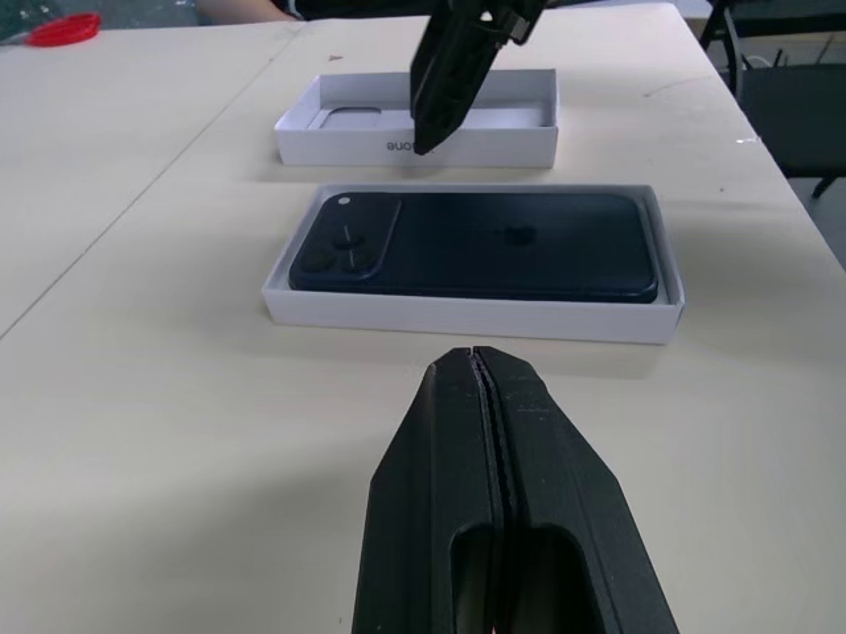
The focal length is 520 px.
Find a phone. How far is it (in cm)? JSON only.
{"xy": [542, 247], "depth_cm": 22.6}
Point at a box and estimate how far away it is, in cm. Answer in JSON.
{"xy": [497, 317], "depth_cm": 21.1}
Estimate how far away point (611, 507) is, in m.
0.063
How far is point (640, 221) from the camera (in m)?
0.234
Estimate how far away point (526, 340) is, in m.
0.215
